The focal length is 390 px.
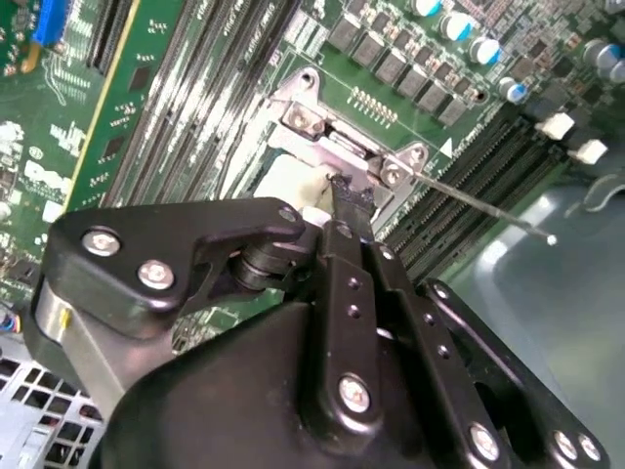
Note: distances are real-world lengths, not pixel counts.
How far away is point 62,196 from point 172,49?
3.52 inches

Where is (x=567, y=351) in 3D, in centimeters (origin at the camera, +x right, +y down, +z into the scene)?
(9.5, 4.4, 14.1)

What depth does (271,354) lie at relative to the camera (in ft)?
0.23

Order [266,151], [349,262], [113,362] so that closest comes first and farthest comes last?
[113,362]
[349,262]
[266,151]

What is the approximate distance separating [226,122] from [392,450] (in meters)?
0.13

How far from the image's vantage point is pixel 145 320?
67 mm

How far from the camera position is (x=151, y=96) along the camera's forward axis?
148 mm

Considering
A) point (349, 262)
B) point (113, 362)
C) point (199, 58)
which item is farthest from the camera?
point (199, 58)

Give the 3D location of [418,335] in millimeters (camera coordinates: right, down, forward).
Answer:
(24, 23, 86)

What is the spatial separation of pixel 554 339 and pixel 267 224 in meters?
0.12

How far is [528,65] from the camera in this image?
0.14 meters

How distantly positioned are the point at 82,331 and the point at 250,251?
0.05 meters

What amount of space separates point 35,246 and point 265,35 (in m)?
0.15

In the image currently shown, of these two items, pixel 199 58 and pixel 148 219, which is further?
pixel 199 58

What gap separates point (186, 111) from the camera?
153 millimetres

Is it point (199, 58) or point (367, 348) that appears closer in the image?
point (367, 348)

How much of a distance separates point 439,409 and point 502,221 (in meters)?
0.14

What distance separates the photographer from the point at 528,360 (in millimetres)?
152

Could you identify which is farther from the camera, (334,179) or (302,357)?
(334,179)

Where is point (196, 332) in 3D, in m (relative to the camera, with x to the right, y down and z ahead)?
(-0.068, 0.059, 0.229)

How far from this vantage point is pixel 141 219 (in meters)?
0.08

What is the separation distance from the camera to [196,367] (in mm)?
62

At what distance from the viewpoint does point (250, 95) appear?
150mm
